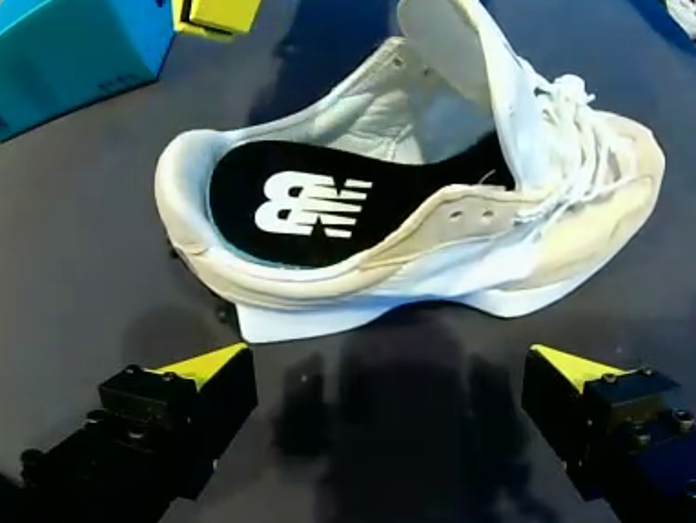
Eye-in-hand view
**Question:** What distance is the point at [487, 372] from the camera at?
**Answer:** 202 mm.

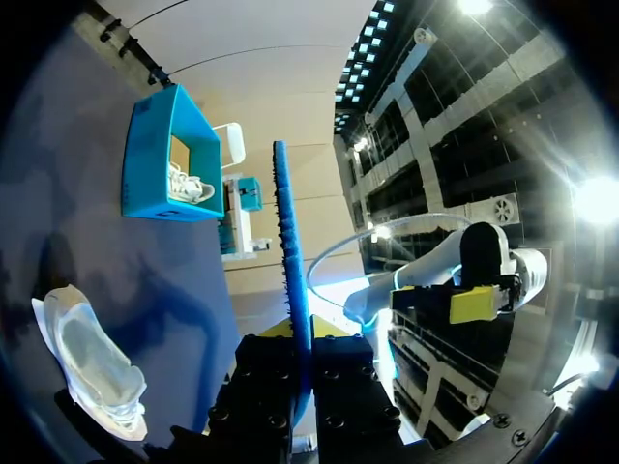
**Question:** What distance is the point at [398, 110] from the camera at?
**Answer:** 4537 mm.

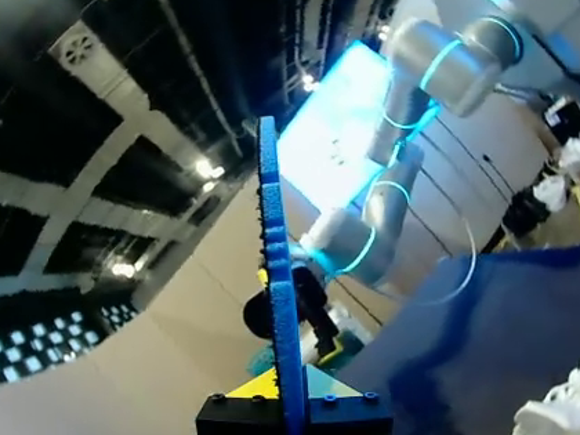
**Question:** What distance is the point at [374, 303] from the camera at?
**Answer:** 2192 mm.

